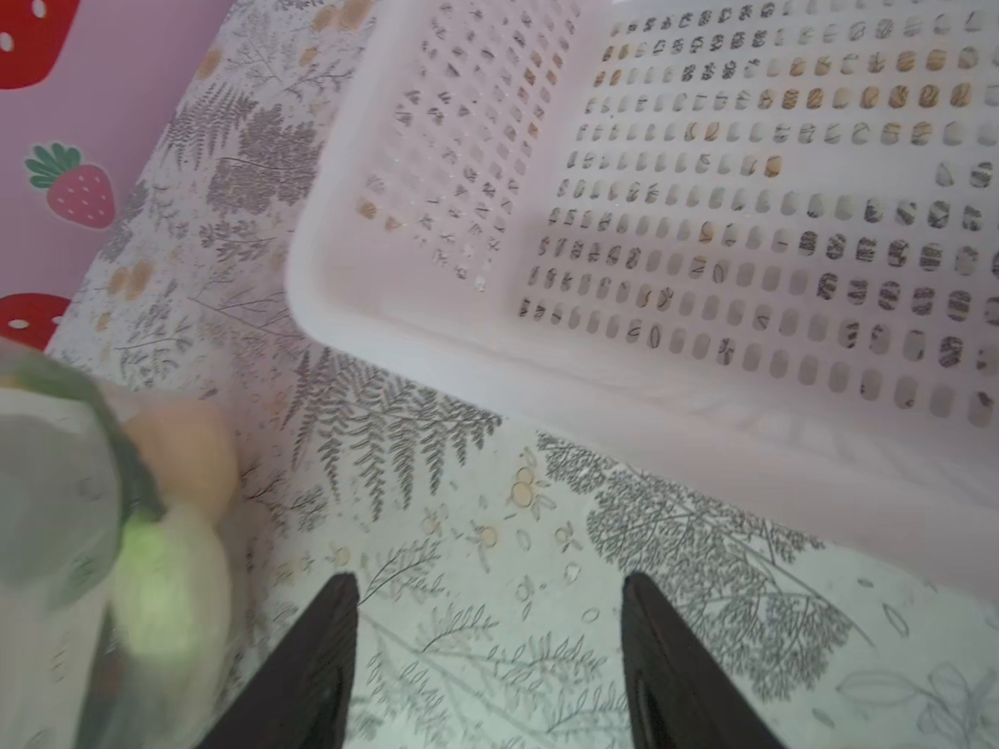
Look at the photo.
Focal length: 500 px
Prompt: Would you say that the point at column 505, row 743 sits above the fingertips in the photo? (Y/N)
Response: N

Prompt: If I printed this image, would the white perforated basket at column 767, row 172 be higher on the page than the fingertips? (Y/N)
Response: Y

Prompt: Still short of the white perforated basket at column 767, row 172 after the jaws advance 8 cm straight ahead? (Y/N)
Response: Y

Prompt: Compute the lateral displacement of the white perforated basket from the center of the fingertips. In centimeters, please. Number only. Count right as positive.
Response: 12.5

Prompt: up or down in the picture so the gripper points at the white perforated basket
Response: up

